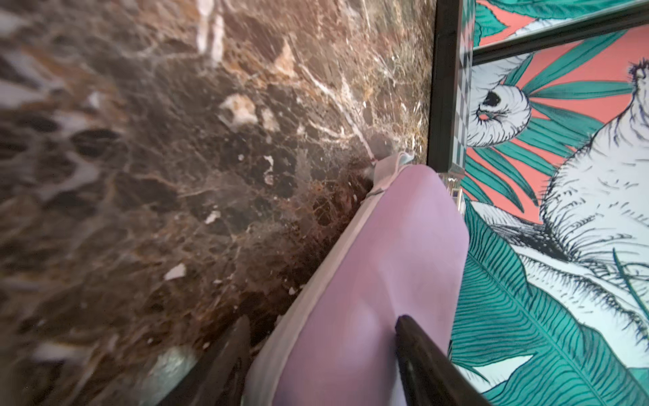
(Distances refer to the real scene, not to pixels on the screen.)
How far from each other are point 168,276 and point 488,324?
743 millimetres

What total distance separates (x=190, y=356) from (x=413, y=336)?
0.260ft

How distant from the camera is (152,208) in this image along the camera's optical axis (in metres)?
0.070

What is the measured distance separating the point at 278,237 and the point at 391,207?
0.203 feet

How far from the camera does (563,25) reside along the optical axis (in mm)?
525

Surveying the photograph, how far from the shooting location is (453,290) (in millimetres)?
140

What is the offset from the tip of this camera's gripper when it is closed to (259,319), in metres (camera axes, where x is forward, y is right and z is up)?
(0.009, -0.027, -0.002)

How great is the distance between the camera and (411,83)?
0.247 metres

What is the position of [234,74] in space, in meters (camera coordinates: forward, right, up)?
(0.088, -0.033, 0.044)

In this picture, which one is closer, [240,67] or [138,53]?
[138,53]

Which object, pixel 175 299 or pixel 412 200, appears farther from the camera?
pixel 412 200

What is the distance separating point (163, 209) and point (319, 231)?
0.270ft

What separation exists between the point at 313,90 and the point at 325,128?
0.067 feet

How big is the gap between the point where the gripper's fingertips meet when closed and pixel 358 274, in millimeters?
26

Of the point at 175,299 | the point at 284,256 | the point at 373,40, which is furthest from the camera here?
the point at 373,40

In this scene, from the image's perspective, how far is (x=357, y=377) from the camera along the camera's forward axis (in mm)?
82

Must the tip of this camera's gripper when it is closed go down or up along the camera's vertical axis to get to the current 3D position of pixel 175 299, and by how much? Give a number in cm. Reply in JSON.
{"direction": "up", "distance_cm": 1.9}

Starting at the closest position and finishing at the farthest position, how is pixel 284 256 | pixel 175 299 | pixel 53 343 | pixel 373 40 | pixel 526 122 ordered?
pixel 53 343 → pixel 175 299 → pixel 284 256 → pixel 373 40 → pixel 526 122

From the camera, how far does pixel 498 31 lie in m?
0.564

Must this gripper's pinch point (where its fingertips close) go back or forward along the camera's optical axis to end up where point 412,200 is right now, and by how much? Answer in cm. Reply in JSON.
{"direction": "forward", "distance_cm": 3.5}

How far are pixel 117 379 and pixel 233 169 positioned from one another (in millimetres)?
69

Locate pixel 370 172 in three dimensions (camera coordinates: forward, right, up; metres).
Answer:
(0.184, 0.042, 0.018)

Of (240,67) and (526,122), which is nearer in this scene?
(240,67)

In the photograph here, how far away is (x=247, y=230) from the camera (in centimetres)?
9.6

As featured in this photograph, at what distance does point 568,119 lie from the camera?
1.724ft

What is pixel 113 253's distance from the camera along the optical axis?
0.063 m

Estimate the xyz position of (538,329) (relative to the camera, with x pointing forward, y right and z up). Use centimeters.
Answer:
(51.8, 50.0, -28.1)
